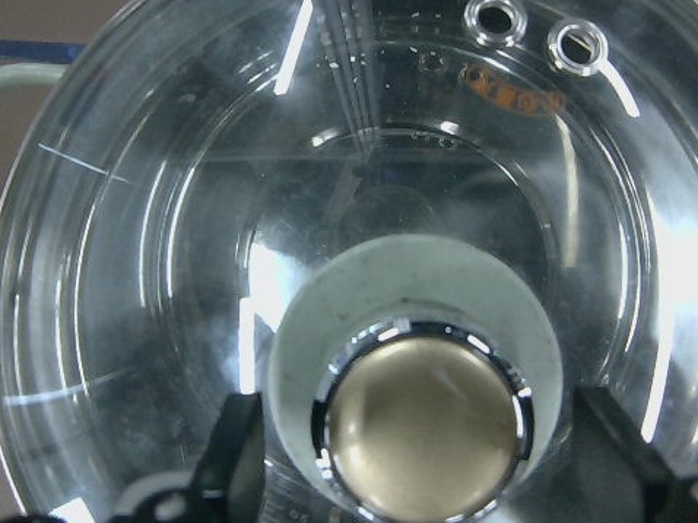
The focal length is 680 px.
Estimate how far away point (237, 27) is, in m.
0.199
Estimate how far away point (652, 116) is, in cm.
20.1
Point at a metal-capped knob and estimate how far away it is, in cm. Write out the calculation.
Pixel: (424, 422)
Edges: (343, 377), (504, 484)
Apparent span = √((504 - 343)² + (484 - 377)²) = 193 px
Real span ≈ 3.7 cm
Distance = focal length × real span / apparent span = 680 × 3.7 / 193 = 13.0 cm
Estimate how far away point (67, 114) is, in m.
0.189
